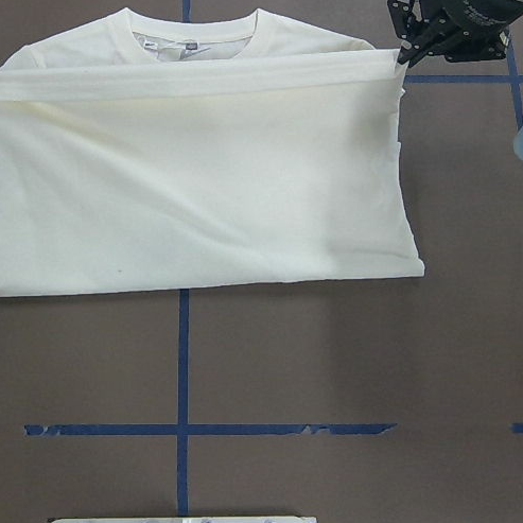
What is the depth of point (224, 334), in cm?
79.0
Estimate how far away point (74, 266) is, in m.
0.799
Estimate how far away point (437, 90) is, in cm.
89.6
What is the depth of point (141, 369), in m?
0.781
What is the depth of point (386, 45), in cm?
92.0
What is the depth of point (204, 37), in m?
0.912
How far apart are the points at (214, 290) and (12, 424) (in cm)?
24.9
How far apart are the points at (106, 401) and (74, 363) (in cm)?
5.3
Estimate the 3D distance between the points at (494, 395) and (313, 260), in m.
0.231
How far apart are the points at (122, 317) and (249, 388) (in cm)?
15.3
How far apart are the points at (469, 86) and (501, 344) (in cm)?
30.6
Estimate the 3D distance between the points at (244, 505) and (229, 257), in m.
0.246
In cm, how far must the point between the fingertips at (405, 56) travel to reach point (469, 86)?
15.8
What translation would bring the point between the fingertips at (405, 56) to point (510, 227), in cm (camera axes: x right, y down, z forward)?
13.1, 18.5, 4.9
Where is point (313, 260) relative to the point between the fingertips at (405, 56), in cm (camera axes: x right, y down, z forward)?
-9.5, 21.8, 1.6
